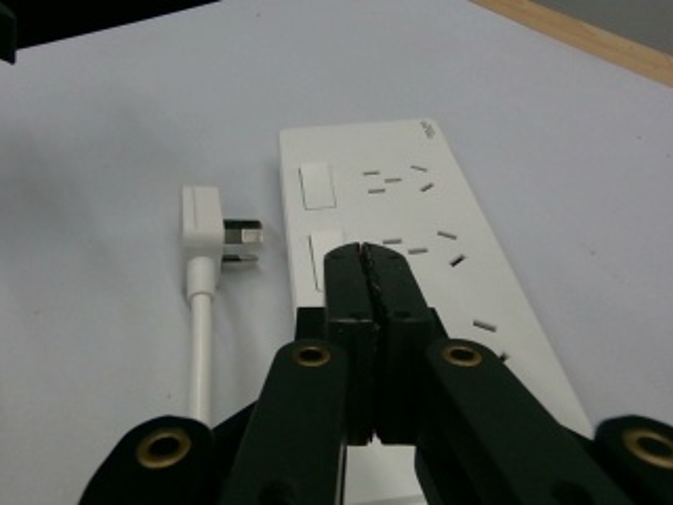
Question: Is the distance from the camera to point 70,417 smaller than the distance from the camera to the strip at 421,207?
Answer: Yes.

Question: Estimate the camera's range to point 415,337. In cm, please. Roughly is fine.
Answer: 7cm.

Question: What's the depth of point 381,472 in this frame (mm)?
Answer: 129mm.

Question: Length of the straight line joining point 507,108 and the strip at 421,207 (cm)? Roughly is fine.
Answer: 14cm.

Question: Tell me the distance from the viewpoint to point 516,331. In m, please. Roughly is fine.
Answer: 0.16m.

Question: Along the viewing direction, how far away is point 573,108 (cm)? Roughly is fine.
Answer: 30cm.

